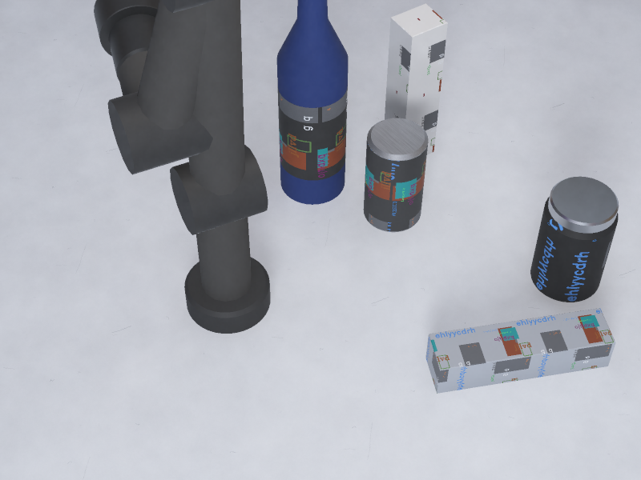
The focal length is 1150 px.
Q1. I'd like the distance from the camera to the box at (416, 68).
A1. 127.2 cm

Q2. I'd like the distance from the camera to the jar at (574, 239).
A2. 116.2 cm

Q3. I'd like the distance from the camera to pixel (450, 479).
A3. 109.9 cm

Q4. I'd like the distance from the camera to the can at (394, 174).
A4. 123.5 cm

